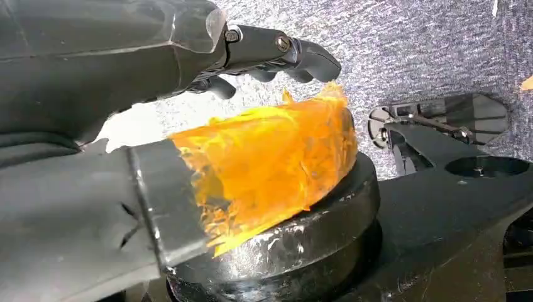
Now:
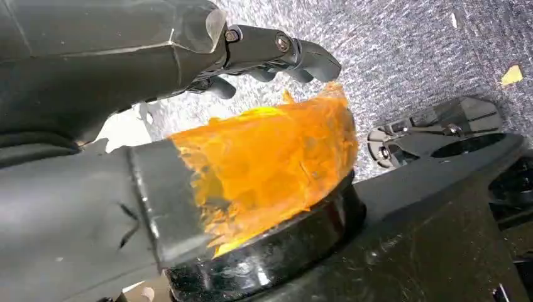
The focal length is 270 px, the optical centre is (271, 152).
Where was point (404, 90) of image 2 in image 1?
[419, 74]
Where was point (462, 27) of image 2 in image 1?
[501, 17]
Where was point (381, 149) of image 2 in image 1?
[382, 130]
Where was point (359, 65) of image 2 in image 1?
[379, 36]
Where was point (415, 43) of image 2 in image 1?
[445, 25]
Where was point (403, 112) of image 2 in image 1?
[412, 96]
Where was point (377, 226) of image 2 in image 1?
[396, 264]
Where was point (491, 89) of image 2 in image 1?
[508, 91]
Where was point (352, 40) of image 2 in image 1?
[379, 7]
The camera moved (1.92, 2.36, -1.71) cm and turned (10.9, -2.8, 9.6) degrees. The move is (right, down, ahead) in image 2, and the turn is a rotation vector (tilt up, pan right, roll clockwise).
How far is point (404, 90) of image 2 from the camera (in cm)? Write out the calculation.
In image 1: (419, 74)
Lens distortion: small
Corrected for the turn = (419, 74) rotated by (-10.9, 2.8, -9.6) degrees = (419, 102)
Shift in x = 419 - 404 = 15 px
Pixels from centre = 419 - 271 = 148 px
Depth = (focal length * move right - pixels from centre * move ahead) / shift = (270 * 1.92 - 148 * (-1.71)) / 15 = (518.4 - (-253.08)) / 15 = 771.48 / 15 = 51.4 cm
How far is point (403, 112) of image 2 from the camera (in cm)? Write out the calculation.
In image 1: (412, 96)
Lens distortion: small
Corrected for the turn = (412, 96) rotated by (-10.9, 2.8, -9.6) degrees = (418, 124)
Shift in x = 418 - 403 = 15 px
Pixels from centre = 418 - 271 = 147 px
Depth = (focal length * move right - pixels from centre * move ahead) / shift = (270 * 1.92 - 147 * (-1.71)) / 15 = (518.4 - (-251.37)) / 15 = 769.77 / 15 = 51.3 cm
